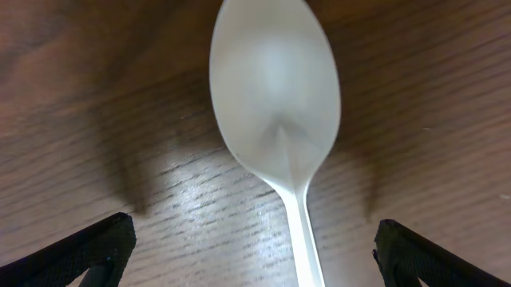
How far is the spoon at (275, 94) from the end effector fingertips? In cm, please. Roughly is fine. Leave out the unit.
5
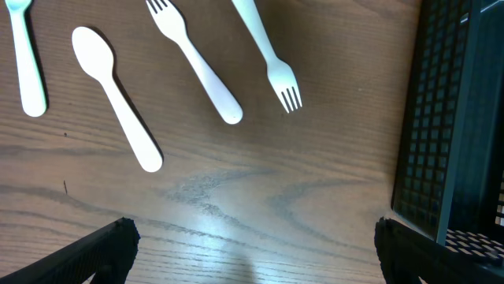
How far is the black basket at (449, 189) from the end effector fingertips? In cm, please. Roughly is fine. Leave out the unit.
19
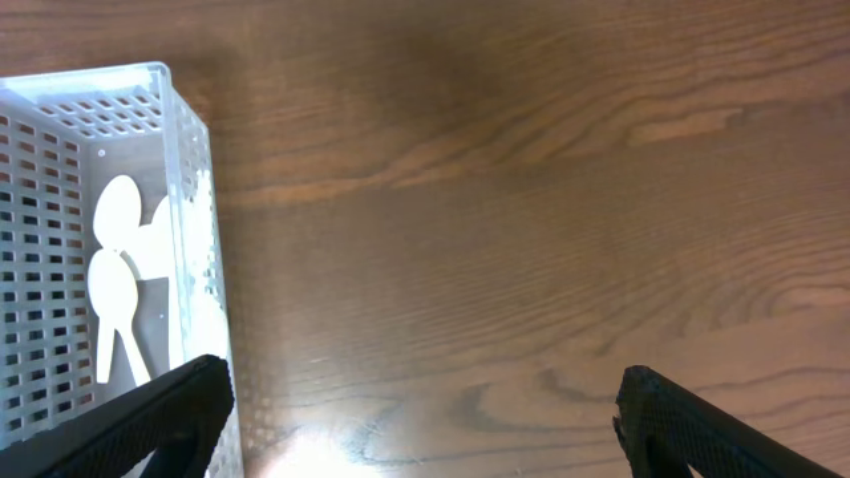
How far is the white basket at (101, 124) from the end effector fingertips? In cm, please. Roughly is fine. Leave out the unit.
38
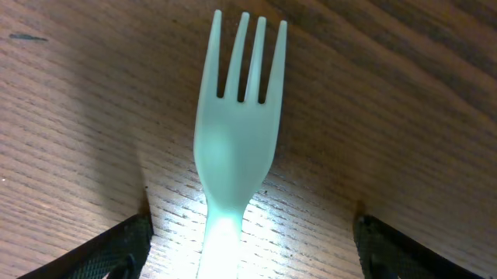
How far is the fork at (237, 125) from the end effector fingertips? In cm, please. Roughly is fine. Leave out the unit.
4
